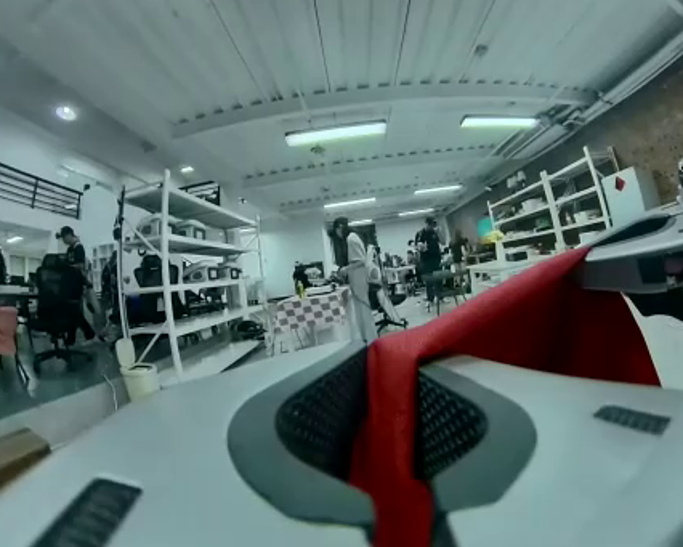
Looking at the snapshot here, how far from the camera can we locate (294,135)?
250.9 cm

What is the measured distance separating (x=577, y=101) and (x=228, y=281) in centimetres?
532.7

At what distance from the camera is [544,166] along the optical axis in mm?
3330

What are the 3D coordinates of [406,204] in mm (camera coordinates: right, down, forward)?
(1495, -1575, 5280)

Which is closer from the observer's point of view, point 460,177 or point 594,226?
point 594,226

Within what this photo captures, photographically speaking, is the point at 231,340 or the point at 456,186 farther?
the point at 456,186

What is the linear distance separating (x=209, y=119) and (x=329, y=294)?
2.454m

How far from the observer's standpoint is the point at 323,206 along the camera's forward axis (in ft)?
17.021

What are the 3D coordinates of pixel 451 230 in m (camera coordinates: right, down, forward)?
(2.761, -1.031, 5.628)

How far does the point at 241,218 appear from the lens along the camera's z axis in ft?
10.775

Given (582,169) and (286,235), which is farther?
(286,235)

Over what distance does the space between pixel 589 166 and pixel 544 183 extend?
0.907 metres

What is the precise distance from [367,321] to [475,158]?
370.5cm

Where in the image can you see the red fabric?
(400,454)

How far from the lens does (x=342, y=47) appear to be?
1584mm

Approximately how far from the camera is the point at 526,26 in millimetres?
1115

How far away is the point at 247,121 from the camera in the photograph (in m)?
2.319

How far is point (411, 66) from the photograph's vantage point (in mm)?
1842
